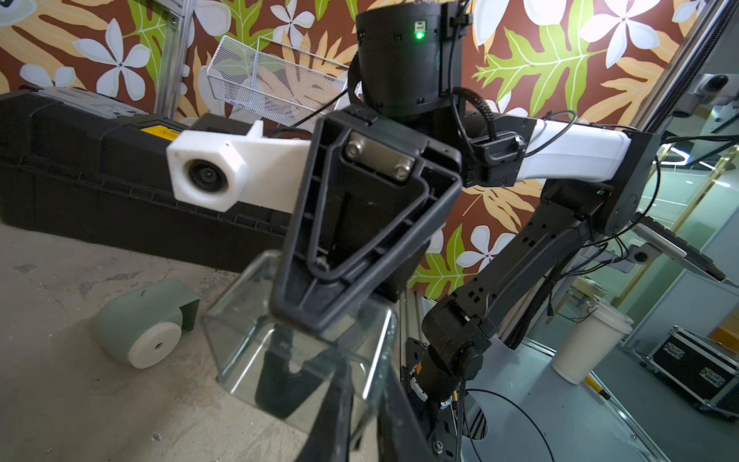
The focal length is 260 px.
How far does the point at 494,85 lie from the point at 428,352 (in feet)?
1.732

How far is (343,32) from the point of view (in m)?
0.570

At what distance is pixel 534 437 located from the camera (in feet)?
1.424

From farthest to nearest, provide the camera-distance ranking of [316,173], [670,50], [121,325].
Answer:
1. [670,50]
2. [121,325]
3. [316,173]

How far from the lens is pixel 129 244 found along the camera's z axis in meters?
0.418

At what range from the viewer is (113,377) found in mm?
267

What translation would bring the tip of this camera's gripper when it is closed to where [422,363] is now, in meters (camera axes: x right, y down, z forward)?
(0.087, 0.152, 0.315)

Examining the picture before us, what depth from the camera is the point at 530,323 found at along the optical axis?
0.691 m

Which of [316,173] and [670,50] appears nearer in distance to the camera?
[316,173]

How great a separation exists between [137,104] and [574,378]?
121.2 centimetres

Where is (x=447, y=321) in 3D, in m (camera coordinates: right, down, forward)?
(0.116, 0.127, 0.372)

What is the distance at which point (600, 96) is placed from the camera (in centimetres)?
54.2

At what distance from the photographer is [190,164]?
0.461 ft

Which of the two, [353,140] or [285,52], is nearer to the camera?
[353,140]

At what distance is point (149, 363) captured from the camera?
0.928 feet

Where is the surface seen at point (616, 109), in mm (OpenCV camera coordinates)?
(525, -232, 543)

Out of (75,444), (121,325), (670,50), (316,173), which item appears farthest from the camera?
(670,50)

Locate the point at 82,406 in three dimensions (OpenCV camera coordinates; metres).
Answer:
(-0.262, 0.155, 0.238)

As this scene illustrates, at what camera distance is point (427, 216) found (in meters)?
0.090

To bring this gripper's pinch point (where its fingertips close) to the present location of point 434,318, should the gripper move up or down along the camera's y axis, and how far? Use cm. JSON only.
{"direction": "down", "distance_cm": 7.8}

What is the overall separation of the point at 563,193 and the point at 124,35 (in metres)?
0.850

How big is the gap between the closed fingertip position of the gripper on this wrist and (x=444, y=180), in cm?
7.5

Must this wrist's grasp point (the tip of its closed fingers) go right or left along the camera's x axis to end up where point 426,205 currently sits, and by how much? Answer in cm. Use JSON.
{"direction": "right", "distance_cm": 2.2}

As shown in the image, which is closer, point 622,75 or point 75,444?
point 75,444

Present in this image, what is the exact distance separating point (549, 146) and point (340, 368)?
26.6 cm

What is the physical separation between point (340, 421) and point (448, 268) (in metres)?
0.657

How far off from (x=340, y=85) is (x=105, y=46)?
1.507 feet
